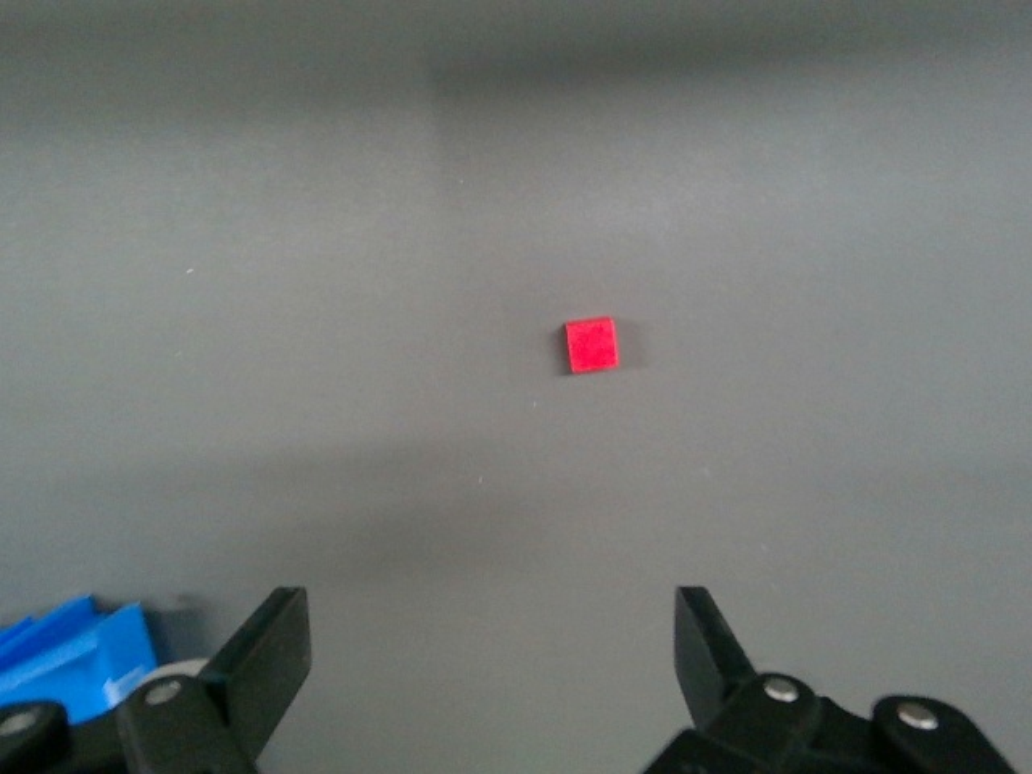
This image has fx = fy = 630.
The red cube at pixel (589, 337) — how wide is it in reality in m? A rough figure will do. Tell me briefly.
Answer:
Best guess: 0.04 m.
Tell me the distance from the viewpoint to the red cube at pixel (589, 337). [m] A rough figure will do. Tell me briefly.
Answer:
Approximately 0.49 m.
